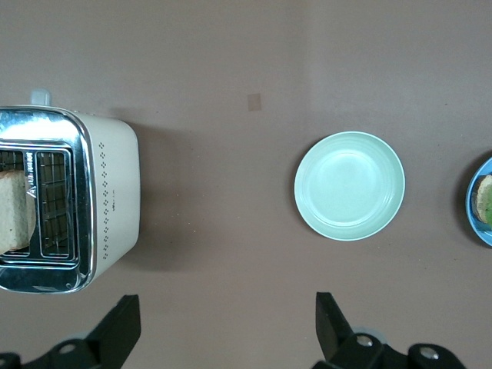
Q1. Bucketing x into two bins where bin 0 is the right half, which does the toaster at [108, 192] fall in, column 0 or column 1?
A1. column 1

Q2. Would a small pan to the right move the green plate at [350, 184] closer to the edge of the picture?
A2. no

